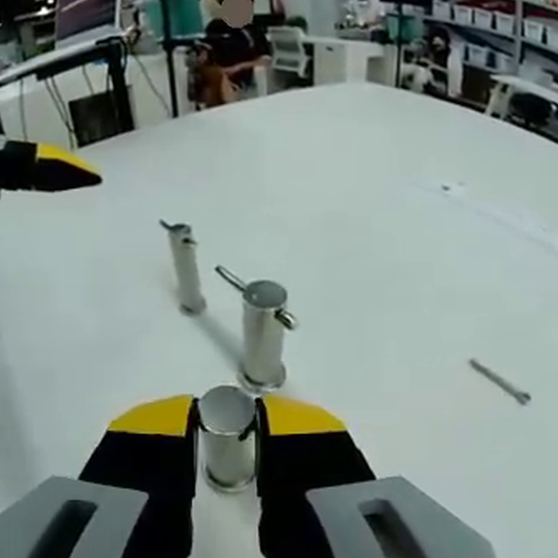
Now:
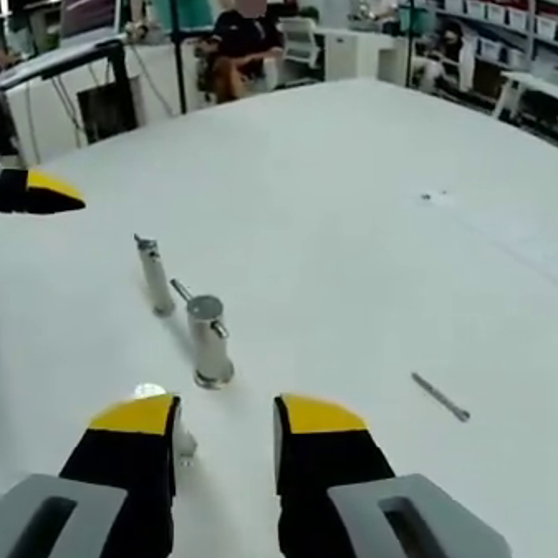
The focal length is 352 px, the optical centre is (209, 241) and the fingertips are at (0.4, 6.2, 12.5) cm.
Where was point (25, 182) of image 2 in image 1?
[34, 154]
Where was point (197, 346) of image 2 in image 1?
[249, 344]
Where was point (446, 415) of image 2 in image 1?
[505, 399]
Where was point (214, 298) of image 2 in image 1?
[273, 284]
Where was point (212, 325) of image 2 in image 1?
[277, 314]
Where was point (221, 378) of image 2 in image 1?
[271, 382]
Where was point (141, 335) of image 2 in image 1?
[167, 333]
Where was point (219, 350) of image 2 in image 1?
[275, 348]
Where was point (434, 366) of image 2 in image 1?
[482, 350]
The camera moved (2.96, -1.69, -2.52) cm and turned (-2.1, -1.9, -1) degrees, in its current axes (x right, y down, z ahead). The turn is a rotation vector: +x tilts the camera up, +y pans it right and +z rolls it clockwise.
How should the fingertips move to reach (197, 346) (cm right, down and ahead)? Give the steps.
Match in image 1: (249, 344)
Lens distortion: small
With the camera's turn undone = (249, 344) rotated by (2.1, 1.9, 1) degrees = (259, 331)
Shift in x = 259 - 197 = 62 px
Pixels from centre = 259 - 209 = 50 px
Depth = (focal length * move right - pixels from centre * move ahead) / shift = (352 * 2.96 - 50 * (-2.52)) / 62 = (1041.92 - (-126)) / 62 = 1167.92 / 62 = 18.8 cm
Right of the camera ≈ -0.7 cm
Down from the camera ≈ 5.8 cm
Offset = (right, down, depth) - fingertips = (-0.7, 5.8, 18.8) - (0.4, 6.2, 12.5) = (-1.1, -0.4, 6.3) cm
Would the fingertips close on that exact spot? no
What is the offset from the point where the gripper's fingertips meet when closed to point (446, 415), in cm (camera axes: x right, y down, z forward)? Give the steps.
Match in image 1: (505, 399)
Lens distortion: too large to triangulate
Depth by eye ≈ 16.5 cm
Right of the camera ≈ 15.0 cm
Down from the camera ≈ 11.0 cm
Offset = (right, down, depth) - fingertips = (15.0, 11.0, 16.5) - (0.4, 6.2, 12.5) = (14.6, 4.8, 4.0) cm
Would the fingertips close on that exact spot? no
